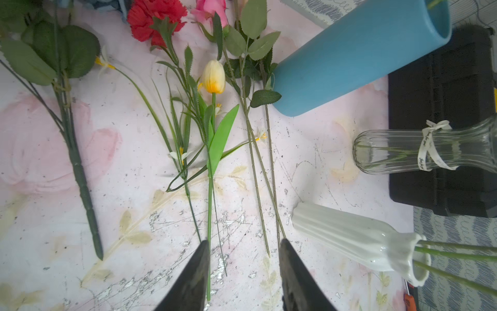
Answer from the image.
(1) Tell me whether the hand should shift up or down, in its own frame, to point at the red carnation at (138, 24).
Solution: up
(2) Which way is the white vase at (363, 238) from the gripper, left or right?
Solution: right
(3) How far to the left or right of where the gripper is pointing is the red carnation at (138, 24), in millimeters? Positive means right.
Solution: -130
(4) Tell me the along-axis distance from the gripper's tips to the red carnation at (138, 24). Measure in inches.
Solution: 7.6
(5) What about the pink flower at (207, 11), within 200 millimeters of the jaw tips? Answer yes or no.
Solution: No.
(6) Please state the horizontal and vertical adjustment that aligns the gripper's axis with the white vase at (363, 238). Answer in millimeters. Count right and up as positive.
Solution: (150, -104)
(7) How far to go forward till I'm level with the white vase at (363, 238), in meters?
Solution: 0.088
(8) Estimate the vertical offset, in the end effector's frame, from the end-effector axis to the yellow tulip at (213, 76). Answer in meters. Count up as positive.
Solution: 0.065
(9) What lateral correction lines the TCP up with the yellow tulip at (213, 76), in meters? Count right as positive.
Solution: -0.045
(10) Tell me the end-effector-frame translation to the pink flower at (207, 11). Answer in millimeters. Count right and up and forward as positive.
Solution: (-51, 141, 236)
